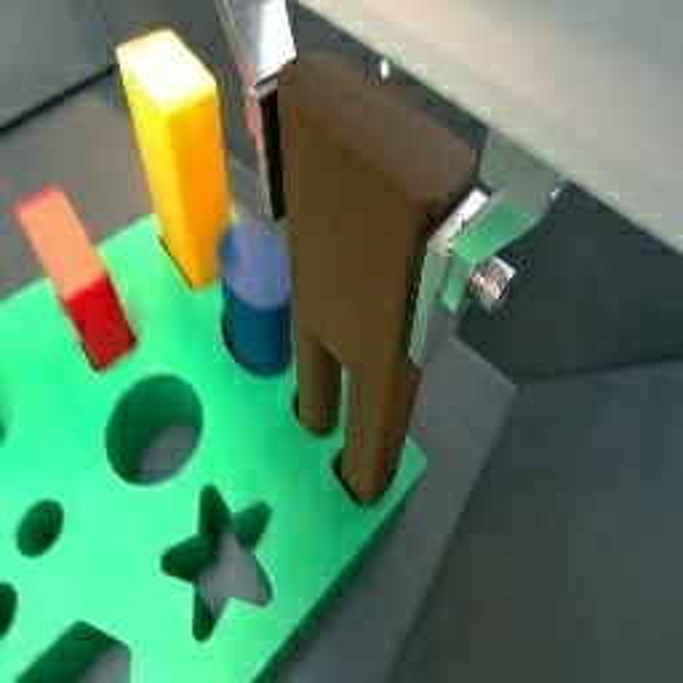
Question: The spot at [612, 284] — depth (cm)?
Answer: 26 cm.

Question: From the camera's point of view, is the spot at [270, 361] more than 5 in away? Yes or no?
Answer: Yes.

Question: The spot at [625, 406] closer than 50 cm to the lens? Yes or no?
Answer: Yes.

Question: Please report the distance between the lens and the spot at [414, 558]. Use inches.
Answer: 10 in.

